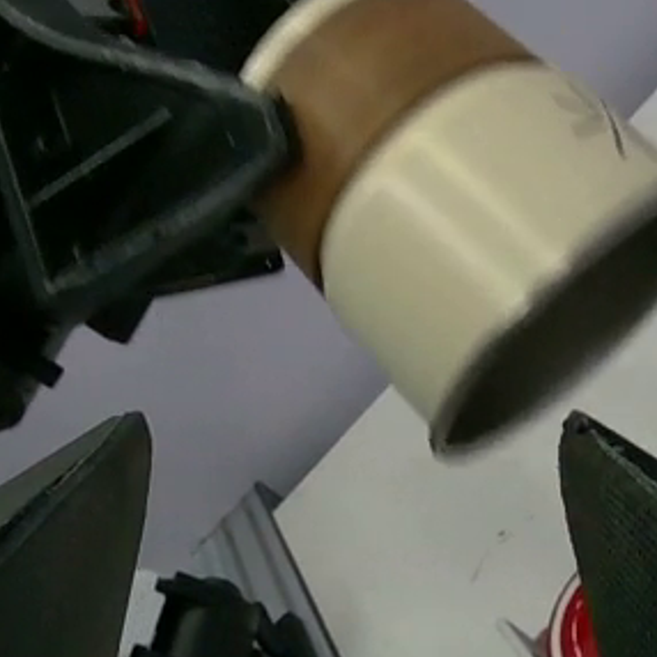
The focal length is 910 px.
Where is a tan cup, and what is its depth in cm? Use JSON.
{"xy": [481, 221], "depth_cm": 14.8}
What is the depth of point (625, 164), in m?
0.15
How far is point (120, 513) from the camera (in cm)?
12.8
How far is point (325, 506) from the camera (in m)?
0.81
